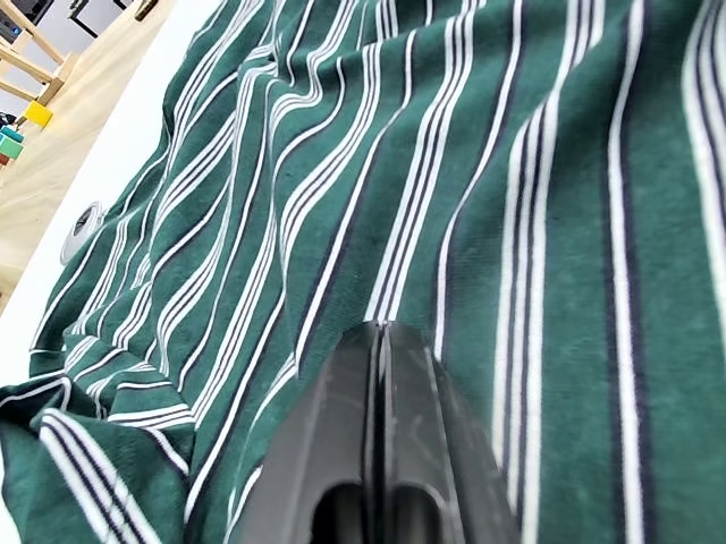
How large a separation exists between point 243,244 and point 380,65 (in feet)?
0.328

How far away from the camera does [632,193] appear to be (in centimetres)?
8.6

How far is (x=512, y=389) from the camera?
3.41 inches

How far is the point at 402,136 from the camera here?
4.84 inches

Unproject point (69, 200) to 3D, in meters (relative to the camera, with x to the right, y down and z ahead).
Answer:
(-0.330, -0.104, 0.376)

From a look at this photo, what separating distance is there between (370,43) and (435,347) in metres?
0.145

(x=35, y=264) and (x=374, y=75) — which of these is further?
(x=35, y=264)

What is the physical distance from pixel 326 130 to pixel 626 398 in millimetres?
136

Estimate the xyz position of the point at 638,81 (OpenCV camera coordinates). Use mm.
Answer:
(71, -57, 90)

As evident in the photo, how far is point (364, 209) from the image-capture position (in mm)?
118

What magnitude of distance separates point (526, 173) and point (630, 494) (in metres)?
0.080

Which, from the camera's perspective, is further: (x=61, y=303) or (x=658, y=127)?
(x=61, y=303)

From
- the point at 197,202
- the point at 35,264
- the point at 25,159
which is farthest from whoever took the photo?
the point at 25,159

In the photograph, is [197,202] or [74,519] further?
[197,202]

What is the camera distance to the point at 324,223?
0.120m

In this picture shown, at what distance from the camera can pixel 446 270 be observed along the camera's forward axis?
10.0cm

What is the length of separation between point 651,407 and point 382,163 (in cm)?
10.3

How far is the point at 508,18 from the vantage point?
126 millimetres

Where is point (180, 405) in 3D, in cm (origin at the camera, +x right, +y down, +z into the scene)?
(-7.8, 4.5, 14.1)

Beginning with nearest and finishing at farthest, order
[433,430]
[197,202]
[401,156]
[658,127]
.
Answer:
[433,430]
[658,127]
[401,156]
[197,202]

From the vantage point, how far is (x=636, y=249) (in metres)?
0.083

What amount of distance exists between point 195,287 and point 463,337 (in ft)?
0.447

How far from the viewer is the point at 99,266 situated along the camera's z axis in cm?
25.2
